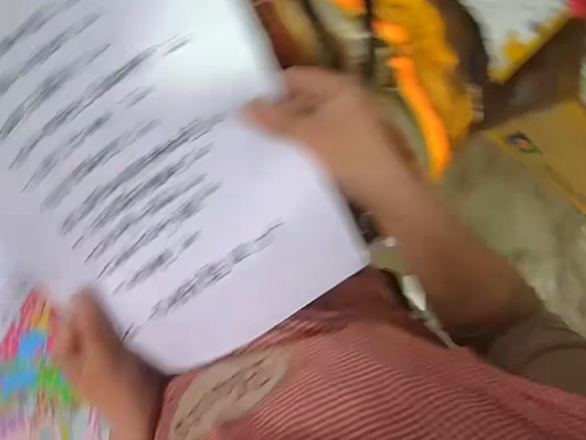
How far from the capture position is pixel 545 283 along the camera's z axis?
1543mm

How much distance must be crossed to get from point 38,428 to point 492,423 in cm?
71.4

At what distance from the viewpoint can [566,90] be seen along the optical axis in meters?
1.113

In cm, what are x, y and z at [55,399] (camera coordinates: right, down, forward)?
(-40.0, 28.8, 54.7)

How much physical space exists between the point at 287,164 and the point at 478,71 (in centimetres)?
53.0

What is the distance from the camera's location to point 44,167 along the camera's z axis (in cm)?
22.3

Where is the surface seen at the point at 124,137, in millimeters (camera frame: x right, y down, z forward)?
(-106, -52, 238)

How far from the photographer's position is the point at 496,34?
2.117 feet

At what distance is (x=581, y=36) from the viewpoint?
1045mm

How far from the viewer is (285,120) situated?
0.874ft

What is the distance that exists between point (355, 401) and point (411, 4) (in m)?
0.572

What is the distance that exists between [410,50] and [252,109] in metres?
0.418

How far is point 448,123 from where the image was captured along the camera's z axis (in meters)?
0.631

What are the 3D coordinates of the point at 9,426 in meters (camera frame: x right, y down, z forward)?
(-0.526, 0.361, 0.540)

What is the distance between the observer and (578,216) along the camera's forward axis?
1469mm

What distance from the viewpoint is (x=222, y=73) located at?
240 mm

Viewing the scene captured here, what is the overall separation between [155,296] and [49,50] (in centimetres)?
17.9
